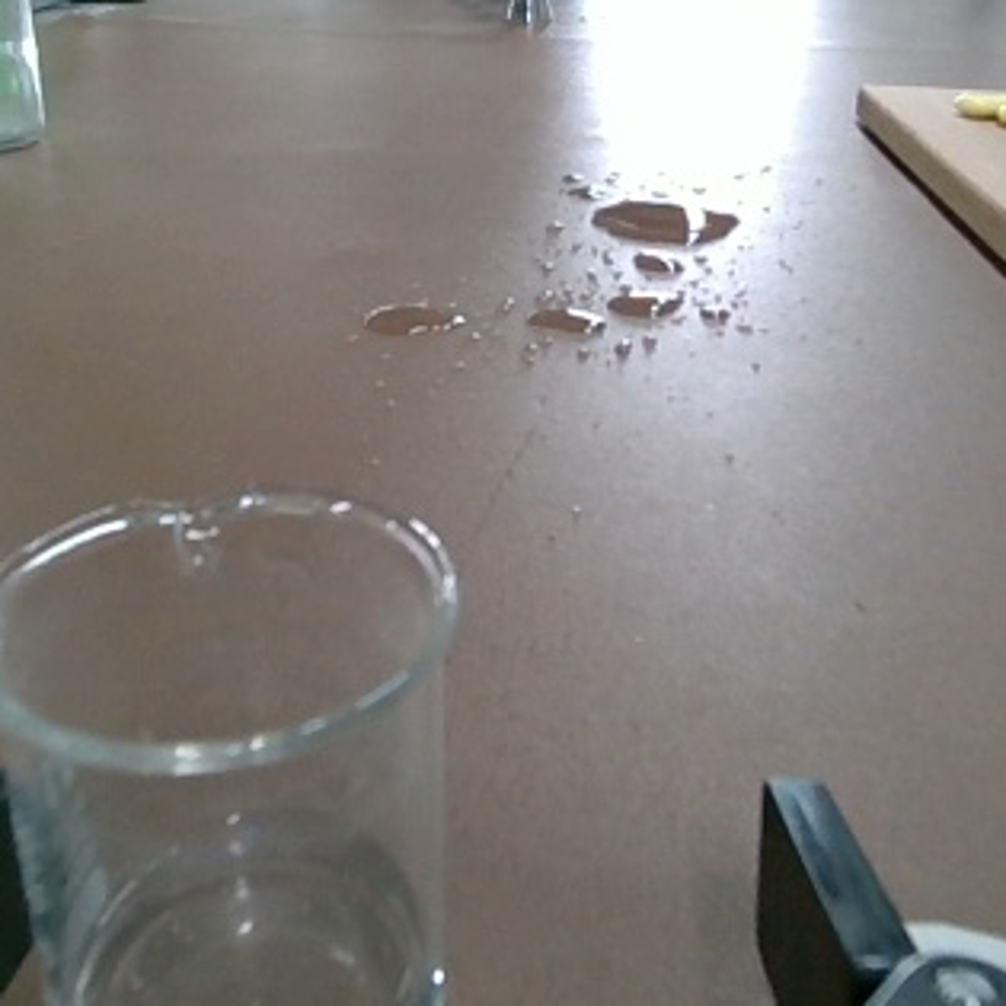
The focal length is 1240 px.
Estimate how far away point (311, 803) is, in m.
0.141
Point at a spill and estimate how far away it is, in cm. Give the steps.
Position in the image: (669, 221)
Opposite edges: (596, 214), (732, 229)
Span in pixels = √((732 - 596)² + (229 - 214)²) = 137 px
True span ≈ 5.4 cm
Depth = focal length × true span / span in pixels = 1240 × 5.4 / 137 = 48.9 cm
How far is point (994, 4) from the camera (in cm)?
124.2
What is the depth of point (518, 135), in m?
0.620
